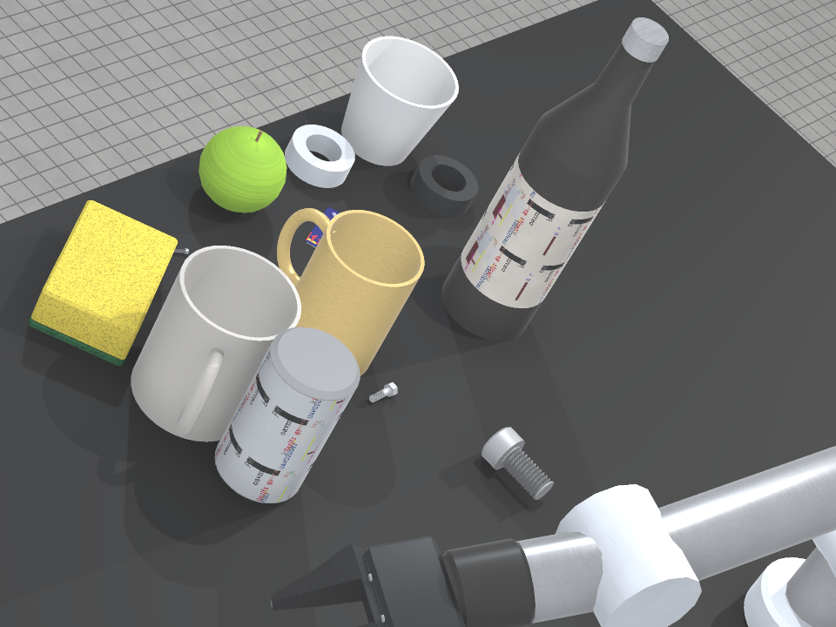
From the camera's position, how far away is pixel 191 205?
1.867m

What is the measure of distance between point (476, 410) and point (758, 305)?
0.358 meters

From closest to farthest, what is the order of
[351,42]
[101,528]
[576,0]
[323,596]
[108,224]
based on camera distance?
[323,596] < [101,528] < [108,224] < [351,42] < [576,0]

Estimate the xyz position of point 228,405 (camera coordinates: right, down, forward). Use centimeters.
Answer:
(-13.4, 6.5, 167.3)

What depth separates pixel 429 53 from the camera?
6.558ft

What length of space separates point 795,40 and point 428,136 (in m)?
1.876

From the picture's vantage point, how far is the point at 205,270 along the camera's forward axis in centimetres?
168.9

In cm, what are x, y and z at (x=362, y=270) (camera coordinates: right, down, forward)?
(-4.2, -3.3, 181.2)

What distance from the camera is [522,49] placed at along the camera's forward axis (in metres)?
2.203

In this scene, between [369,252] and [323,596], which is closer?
[323,596]

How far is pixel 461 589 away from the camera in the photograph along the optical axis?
58.23 inches

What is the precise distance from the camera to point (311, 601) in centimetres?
150.3

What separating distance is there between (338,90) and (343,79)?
0.027 meters

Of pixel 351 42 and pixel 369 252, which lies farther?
pixel 351 42

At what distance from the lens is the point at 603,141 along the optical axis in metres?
1.771

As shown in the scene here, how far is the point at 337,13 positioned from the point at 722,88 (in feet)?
3.793

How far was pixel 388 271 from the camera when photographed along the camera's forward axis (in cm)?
180.0
